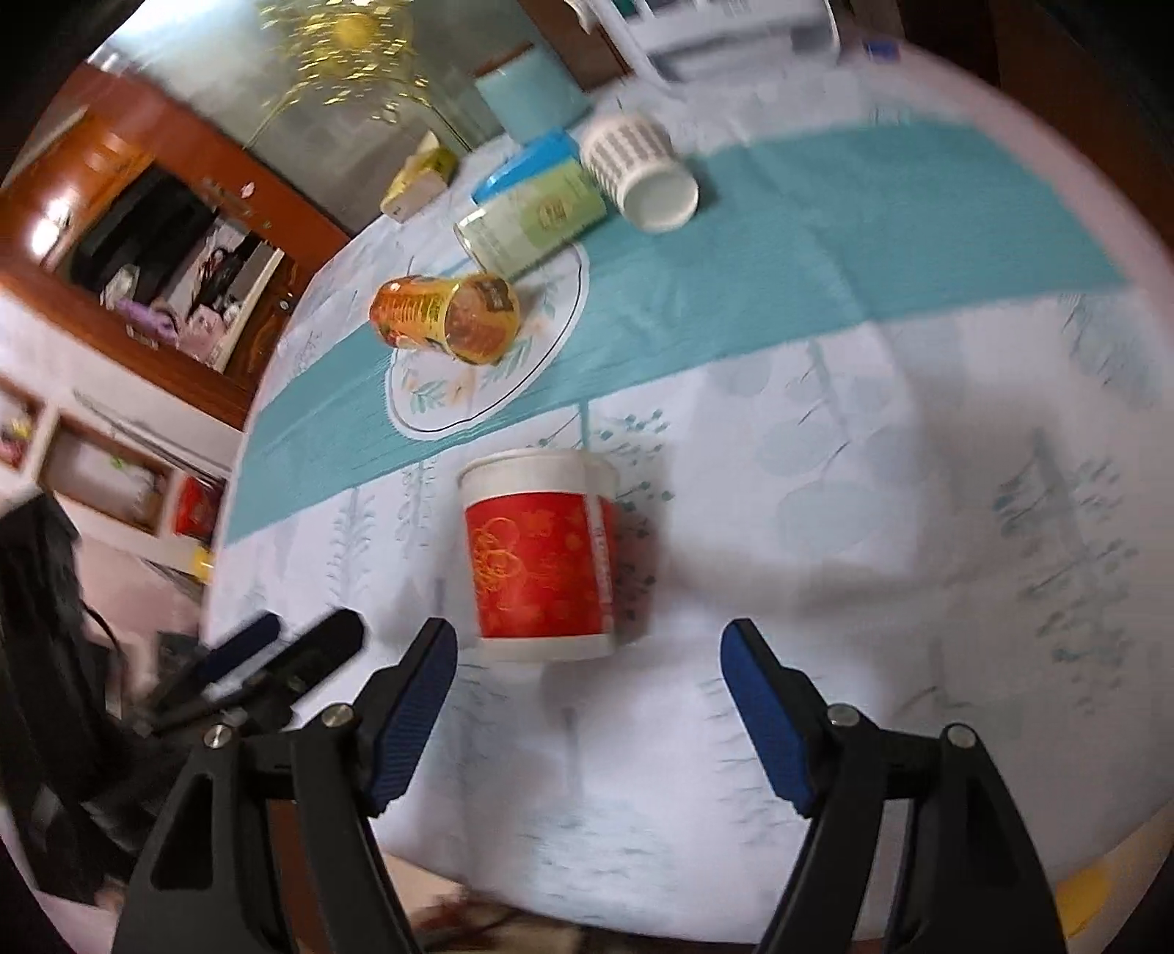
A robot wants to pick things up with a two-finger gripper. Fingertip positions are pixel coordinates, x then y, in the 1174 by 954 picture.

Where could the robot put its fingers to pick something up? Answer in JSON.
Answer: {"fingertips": [[464, 580], [650, 534]]}

